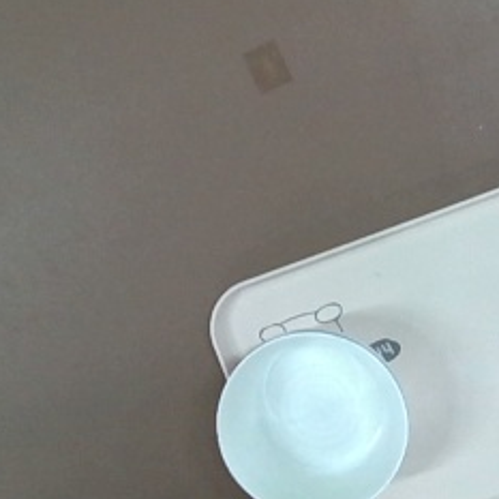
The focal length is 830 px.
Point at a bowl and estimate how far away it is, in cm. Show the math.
Location: (313, 427)
Opposite edges: (217, 424), (407, 424)
Size in pixels = 407 - 217 = 190 px
True size ~ 11.9 cm
Depth = focal length * true size / size in pixels = 830 * 11.9 / 190 = 52.0 cm
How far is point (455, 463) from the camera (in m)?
0.57
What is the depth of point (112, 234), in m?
0.57
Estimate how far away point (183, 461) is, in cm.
57.7
